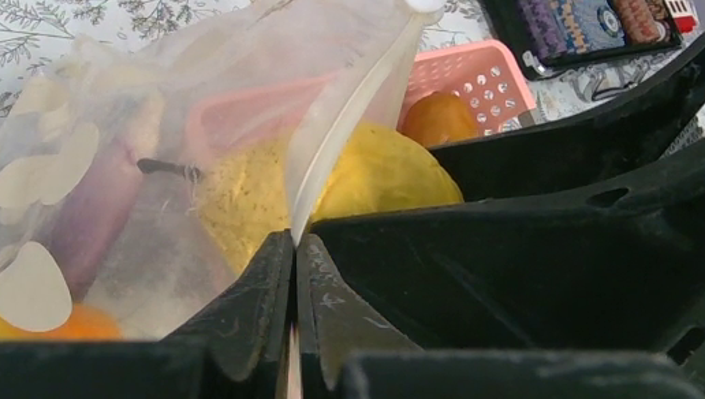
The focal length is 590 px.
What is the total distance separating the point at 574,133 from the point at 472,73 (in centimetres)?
32.0

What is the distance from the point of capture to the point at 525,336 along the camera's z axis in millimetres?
147

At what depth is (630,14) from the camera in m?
0.716

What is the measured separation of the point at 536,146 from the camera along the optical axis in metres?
0.208

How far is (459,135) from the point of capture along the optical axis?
0.472 m

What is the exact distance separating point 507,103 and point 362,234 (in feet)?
1.229

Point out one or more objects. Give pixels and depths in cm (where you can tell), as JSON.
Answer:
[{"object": "bag", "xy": [130, 109]}, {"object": "zipper", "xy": [342, 130], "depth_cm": 16.0}]

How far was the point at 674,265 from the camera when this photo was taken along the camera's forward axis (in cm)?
12.5

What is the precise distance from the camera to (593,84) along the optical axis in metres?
0.693

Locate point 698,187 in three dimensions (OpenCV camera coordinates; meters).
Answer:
(0.064, -0.002, 0.115)

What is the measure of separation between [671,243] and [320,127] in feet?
0.285

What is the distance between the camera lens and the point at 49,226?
28.1cm

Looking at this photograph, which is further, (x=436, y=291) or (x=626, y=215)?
(x=436, y=291)

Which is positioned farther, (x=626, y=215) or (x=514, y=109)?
(x=514, y=109)

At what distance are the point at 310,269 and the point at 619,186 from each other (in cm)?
6.9

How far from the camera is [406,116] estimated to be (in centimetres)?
49.9

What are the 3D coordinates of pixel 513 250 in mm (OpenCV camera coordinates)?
(37, 12, 141)
